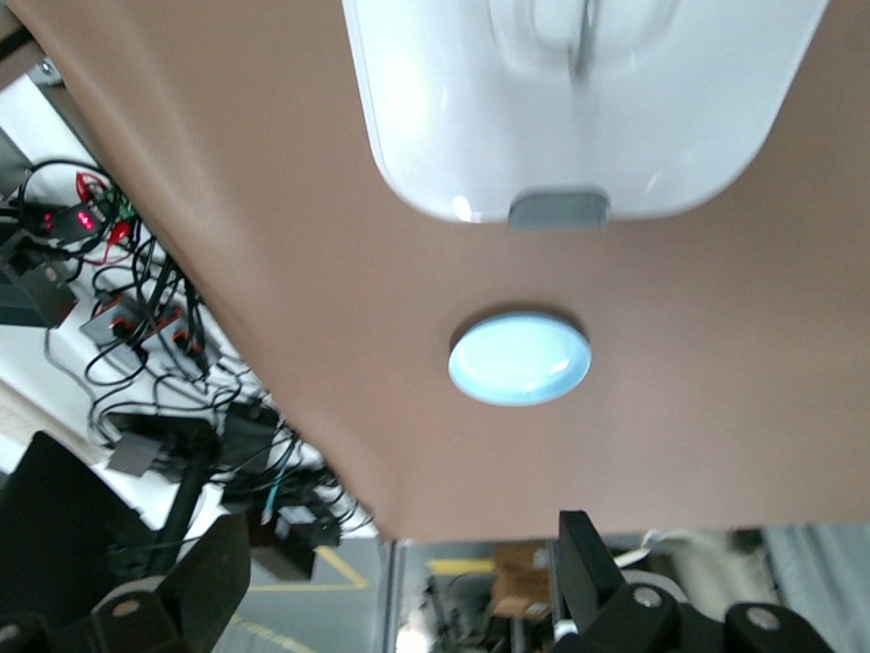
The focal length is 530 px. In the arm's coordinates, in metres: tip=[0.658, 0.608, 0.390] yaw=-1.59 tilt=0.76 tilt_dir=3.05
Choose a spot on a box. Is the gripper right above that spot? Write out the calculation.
Box: pixel (571, 123)
Spot straight below the gripper: (440, 131)
Gap right in the image ~ 0.077 m
Gap up in the image ~ 0.006 m
Image right, in the arm's axes = (cos(yaw), sin(yaw)) = (cos(-1.59), sin(-1.59)) = (-0.019, -1.000)
Image up, in the arm's axes = (-sin(yaw), cos(yaw)) = (1.000, -0.019)
Move = gap right * image right + gap up * image up = 0.077 * (-0.019, -1.000) + 0.006 * (1.000, -0.019) = (0.005, -0.077) m
Target = tip + move = (0.658, 0.608) + (0.005, -0.077) = (0.663, 0.531) m
Length of the move = sqrt(0.005**2 + (-0.077)**2) = 0.077 m
Lined up (within 0.02 m)? 0.077 >= 0.02, so no
